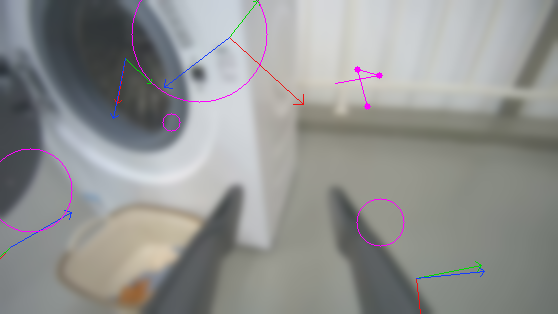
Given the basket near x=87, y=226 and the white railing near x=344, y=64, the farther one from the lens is the white railing.
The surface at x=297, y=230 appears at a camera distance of 24.2 inches.
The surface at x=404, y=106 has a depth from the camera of 46.2 inches.
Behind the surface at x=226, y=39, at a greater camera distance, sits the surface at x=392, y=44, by 26.7 inches.
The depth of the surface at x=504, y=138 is 36.6 inches.
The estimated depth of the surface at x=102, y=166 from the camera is 19.9 inches.
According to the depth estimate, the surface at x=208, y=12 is 10.9 inches from the camera.
